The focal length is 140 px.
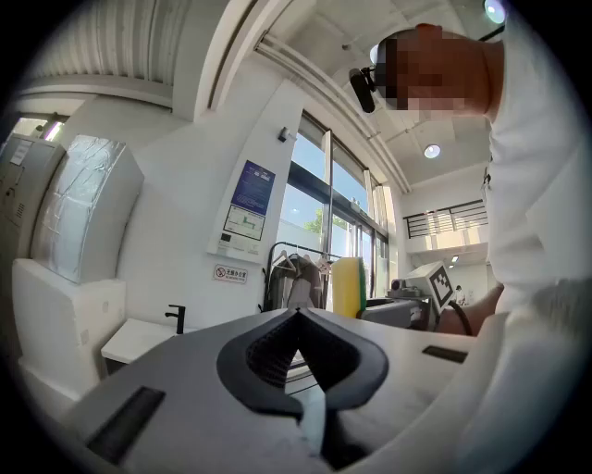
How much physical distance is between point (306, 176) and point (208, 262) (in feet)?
5.509

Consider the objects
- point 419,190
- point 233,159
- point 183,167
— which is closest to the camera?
point 183,167

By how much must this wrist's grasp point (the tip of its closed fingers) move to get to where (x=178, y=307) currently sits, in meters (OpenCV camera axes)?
(-0.726, 0.373, 0.542)

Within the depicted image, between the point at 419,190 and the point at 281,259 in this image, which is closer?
the point at 281,259

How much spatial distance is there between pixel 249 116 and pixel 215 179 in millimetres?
951

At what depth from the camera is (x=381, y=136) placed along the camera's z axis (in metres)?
3.167

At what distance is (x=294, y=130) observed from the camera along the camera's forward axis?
1584mm

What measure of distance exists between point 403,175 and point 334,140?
9.072ft

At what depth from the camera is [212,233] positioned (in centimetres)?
90.8

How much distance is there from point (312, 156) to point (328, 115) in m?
1.262

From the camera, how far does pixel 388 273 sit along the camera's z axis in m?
3.330

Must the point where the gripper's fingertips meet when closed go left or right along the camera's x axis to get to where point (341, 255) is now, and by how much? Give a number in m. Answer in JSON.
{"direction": "right", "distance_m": 0.774}

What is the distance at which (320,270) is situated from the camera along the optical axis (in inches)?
44.87

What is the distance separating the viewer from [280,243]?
4.019ft

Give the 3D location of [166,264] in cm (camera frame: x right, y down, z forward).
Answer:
(-86.0, 17.3, 72.4)

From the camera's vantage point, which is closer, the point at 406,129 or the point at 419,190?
the point at 406,129

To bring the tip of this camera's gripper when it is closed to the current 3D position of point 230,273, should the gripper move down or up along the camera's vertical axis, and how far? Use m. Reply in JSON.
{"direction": "down", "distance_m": 0.214}

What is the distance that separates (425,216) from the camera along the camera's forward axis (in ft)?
11.928

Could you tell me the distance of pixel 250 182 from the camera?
113.1cm

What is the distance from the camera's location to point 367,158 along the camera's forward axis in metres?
3.372

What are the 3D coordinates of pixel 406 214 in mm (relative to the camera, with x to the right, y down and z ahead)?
(3919, -855, 4158)

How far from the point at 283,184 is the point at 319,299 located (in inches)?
43.46

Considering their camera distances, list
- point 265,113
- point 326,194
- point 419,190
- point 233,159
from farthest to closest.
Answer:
1. point 419,190
2. point 326,194
3. point 265,113
4. point 233,159

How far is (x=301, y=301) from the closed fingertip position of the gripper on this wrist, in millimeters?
1054

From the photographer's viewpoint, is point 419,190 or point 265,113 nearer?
point 265,113

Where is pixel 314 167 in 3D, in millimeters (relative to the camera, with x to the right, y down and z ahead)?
(324, -1292, 2350)

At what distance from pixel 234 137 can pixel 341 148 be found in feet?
9.946
